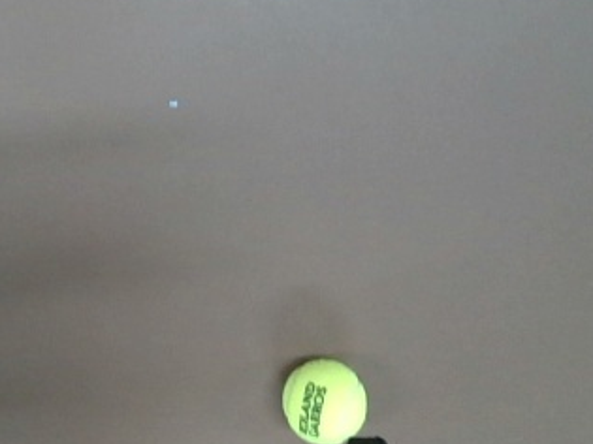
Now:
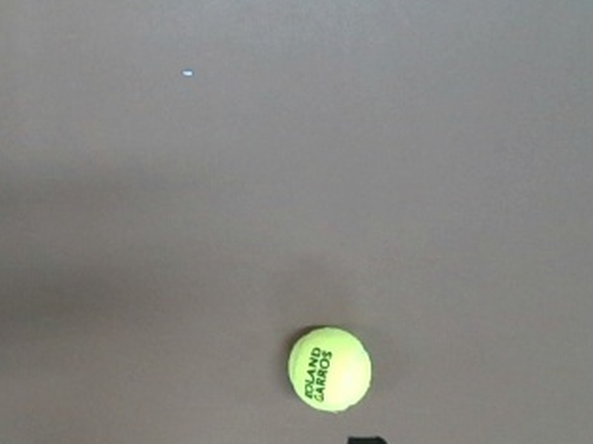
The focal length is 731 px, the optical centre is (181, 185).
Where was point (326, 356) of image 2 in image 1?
[320, 392]
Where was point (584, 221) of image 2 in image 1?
[583, 245]
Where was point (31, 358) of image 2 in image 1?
[21, 392]
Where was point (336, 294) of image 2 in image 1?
[329, 323]
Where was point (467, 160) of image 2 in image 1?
[463, 186]
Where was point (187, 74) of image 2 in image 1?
[173, 104]
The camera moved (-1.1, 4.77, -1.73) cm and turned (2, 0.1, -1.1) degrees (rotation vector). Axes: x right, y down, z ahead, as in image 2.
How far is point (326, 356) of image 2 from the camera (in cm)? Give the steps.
In image 1: (320, 392)
Lens distortion: small
Corrected for the turn = (320, 392) rotated by (-2, -0.1, 1.1) degrees = (316, 422)
Parallax in y = 422 - 356 = 66 px
Pixels from centre = 422 - 185 = 237 px
Depth = (focal length × move down - pixels from centre × move ahead) / parallax = (731 × 4.77 - 237 × (-1.73)) / 66 = (3486.87 - (-410.01)) / 66 = 3896.88 / 66 = 59.0 cm
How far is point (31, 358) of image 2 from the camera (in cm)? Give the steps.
In image 1: (21, 392)
Lens distortion: small
Corrected for the turn = (21, 392) rotated by (-2, -0.1, 1.1) degrees = (14, 417)
Parallax in y = 417 - 358 = 59 px
Pixels from centre = 417 - 185 = 232 px
Depth = (focal length × move down - pixels from centre × move ahead) / parallax = (731 × 4.77 - 232 × (-1.73)) / 59 = (3486.87 - (-401.36)) / 59 = 3888.23 / 59 = 65.9 cm
